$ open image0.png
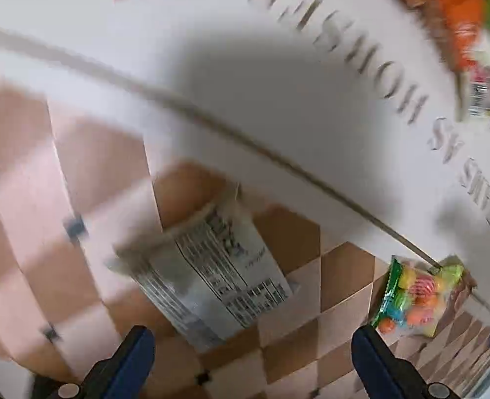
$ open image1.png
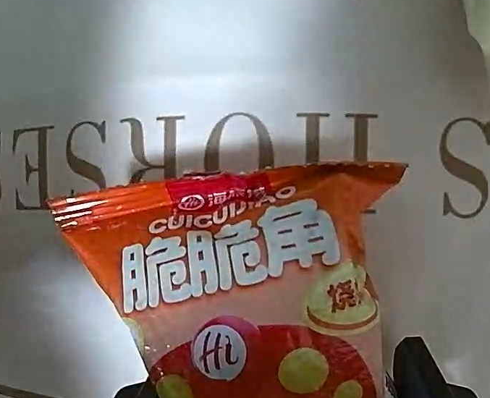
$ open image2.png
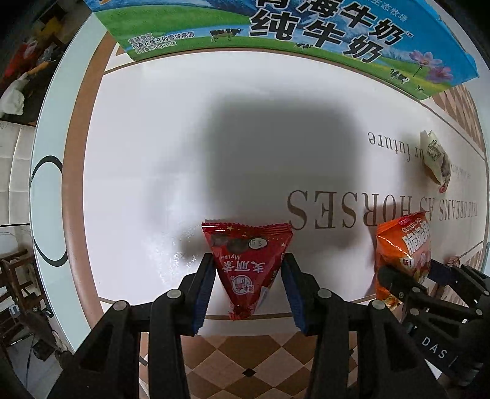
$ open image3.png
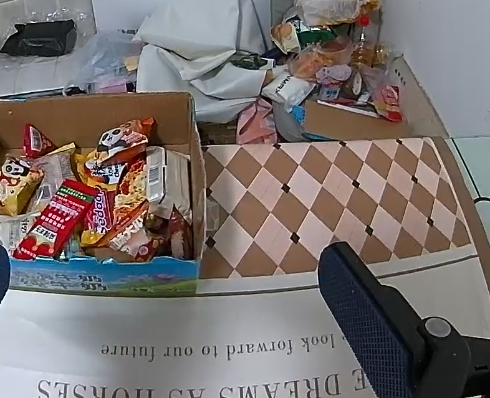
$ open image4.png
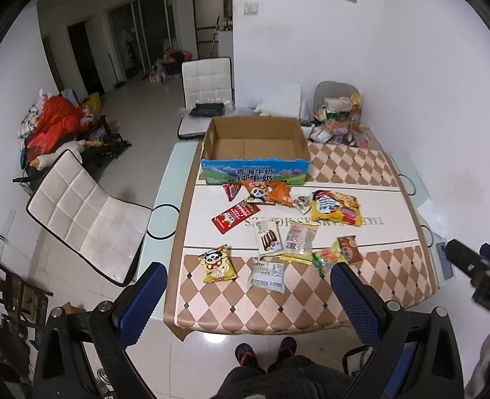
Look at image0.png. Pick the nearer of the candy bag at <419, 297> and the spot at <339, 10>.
spot at <339, 10>

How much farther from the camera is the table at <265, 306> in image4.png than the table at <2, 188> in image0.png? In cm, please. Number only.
31.9

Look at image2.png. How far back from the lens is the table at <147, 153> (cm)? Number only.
10.9

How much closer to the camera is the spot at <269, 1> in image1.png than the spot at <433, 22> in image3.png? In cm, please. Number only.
86.3

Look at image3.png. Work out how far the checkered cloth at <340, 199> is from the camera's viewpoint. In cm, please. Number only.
64.6

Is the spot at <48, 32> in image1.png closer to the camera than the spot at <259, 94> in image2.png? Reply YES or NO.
NO

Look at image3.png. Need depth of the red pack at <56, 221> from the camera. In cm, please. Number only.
50.3

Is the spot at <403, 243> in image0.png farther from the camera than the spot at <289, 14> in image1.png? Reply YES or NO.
YES

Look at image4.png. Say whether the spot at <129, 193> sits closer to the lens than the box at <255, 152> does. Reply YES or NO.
NO

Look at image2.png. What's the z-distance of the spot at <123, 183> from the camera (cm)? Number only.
11.0

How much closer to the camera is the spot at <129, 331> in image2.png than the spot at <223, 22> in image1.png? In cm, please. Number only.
7.8

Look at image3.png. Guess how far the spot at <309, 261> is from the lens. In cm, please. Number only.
58.0

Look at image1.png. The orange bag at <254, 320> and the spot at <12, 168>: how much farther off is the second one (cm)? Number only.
5.7

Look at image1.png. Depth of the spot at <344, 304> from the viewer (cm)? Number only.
9.1

